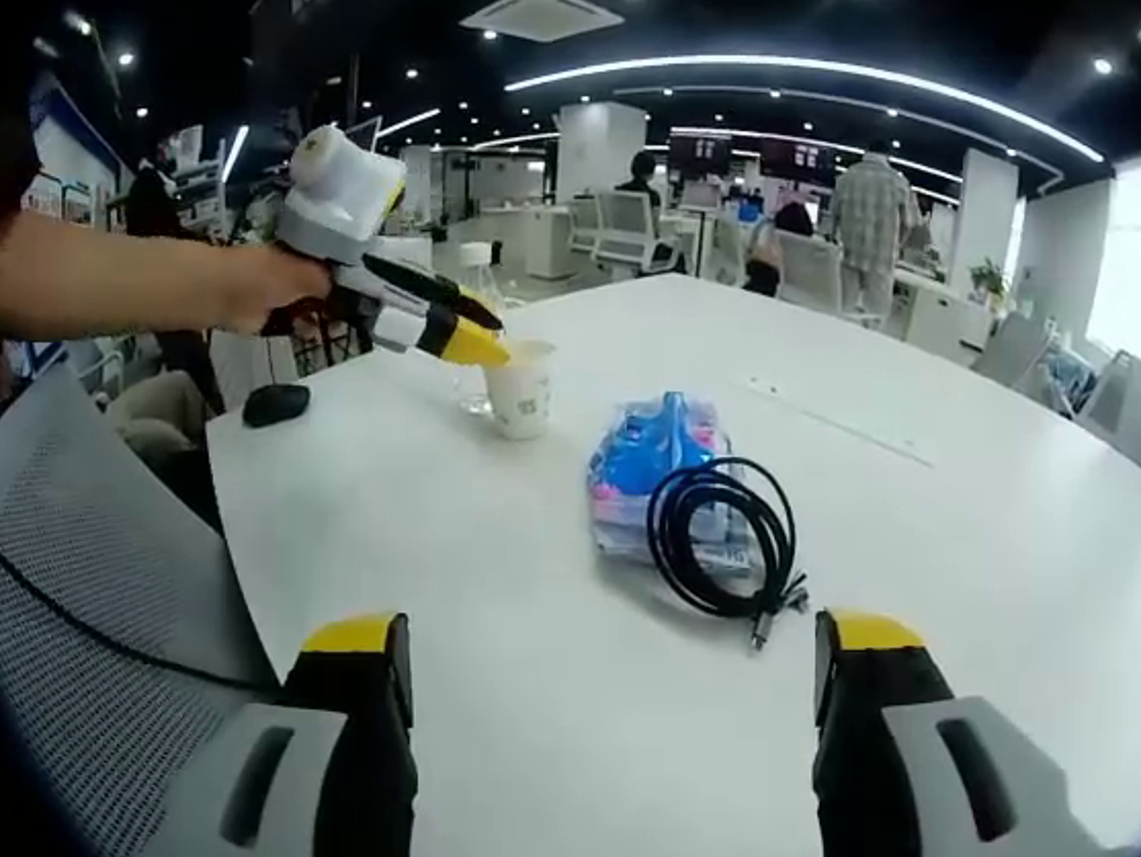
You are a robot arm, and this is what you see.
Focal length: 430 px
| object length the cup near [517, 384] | 9.6 cm |
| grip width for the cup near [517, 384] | 5.7 cm |
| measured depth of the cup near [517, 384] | 38.1 cm |
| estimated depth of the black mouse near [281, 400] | 41.3 cm |
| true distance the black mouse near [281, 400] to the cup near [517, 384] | 31.8 cm |
